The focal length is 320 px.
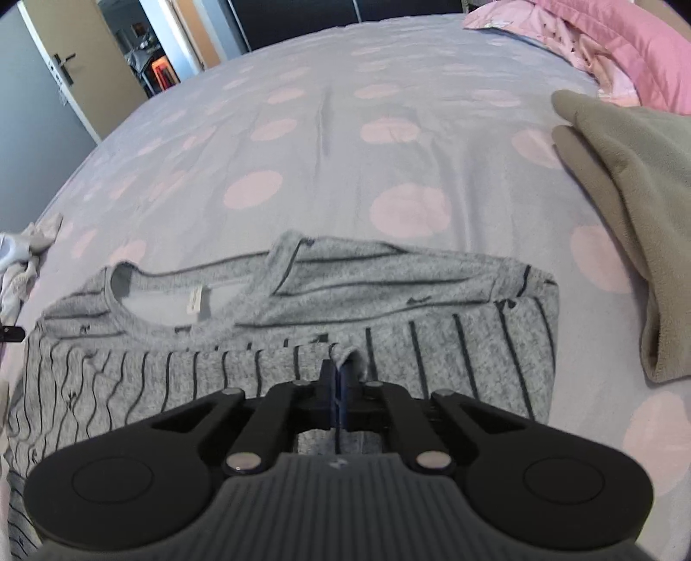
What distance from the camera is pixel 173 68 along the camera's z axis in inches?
87.00

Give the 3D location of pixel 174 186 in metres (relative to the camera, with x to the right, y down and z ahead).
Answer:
(-0.243, -0.154, 0.413)

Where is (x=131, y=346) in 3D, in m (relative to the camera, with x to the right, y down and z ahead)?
(-0.187, 0.051, 0.243)

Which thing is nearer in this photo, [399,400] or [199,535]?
[199,535]

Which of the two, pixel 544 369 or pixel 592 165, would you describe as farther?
pixel 592 165

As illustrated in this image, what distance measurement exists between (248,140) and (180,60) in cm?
290.0

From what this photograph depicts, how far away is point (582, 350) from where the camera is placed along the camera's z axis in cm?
16.5

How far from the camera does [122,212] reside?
427 millimetres

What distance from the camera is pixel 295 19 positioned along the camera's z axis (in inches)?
54.83

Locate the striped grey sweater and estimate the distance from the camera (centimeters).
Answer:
(346,302), 22.1 centimeters

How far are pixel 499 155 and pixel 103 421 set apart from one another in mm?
455

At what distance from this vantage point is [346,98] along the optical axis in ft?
1.421

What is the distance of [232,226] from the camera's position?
1.037 ft

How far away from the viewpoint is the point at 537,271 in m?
0.193

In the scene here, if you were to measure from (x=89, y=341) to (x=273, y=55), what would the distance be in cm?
92.2

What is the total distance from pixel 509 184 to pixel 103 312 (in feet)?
1.378

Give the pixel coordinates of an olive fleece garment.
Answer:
(635, 207)

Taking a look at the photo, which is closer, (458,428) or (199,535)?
(199,535)

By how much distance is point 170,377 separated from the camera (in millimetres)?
215
